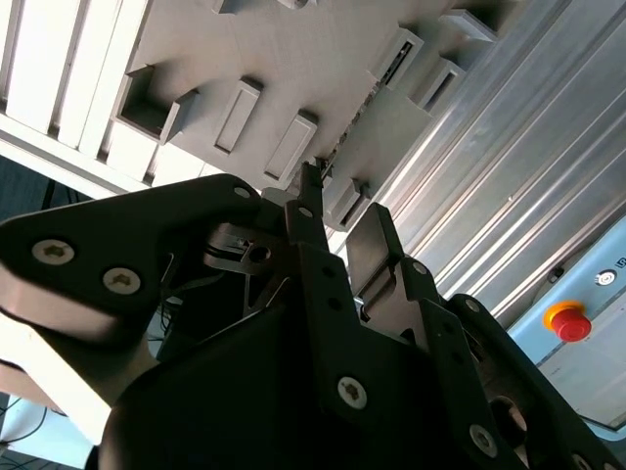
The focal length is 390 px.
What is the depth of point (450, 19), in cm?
25.1
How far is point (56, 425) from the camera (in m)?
1.568
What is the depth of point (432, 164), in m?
0.318
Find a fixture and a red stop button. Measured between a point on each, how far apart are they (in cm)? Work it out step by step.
Fixture: pixel (238, 116), depth ≈ 28.4 cm
Red stop button: pixel (567, 320), depth ≈ 33.7 cm
Difference in the image plane ≈ 32.3 cm
Depth difference = 33.7 - 28.4 = 5.3 cm
Total distance = sqrt(difference in the image plane^2 + depth difference^2) = sqrt(32.3^2 + 5.3^2) = 32.7 cm
